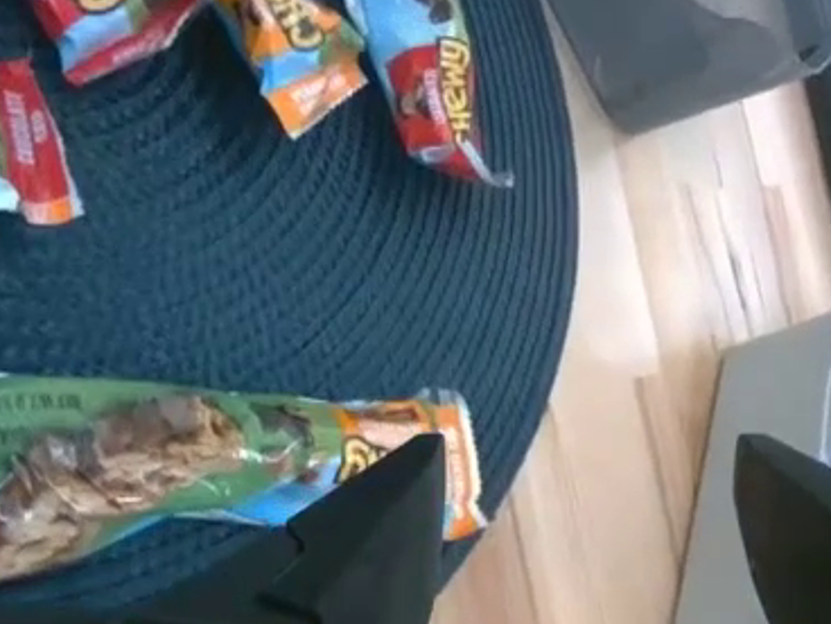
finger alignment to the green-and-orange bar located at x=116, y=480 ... Left: 8.8 cm and down: 1.9 cm.
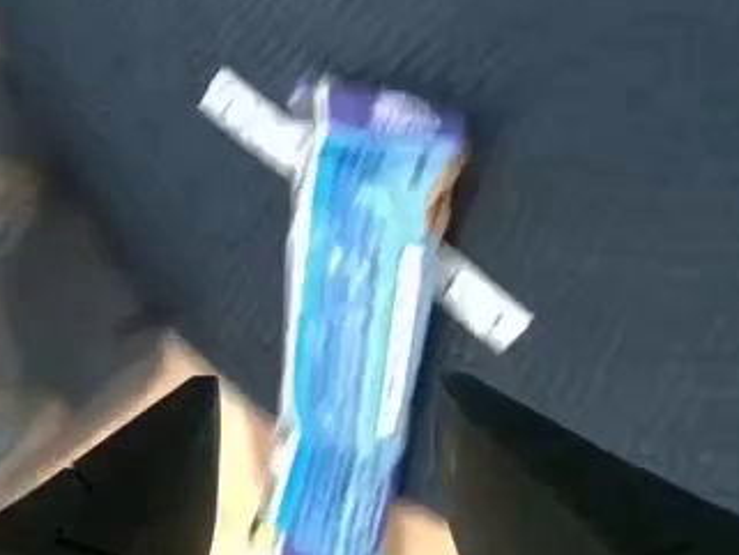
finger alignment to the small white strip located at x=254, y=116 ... Left: 1.3 cm and up: 3.0 cm.
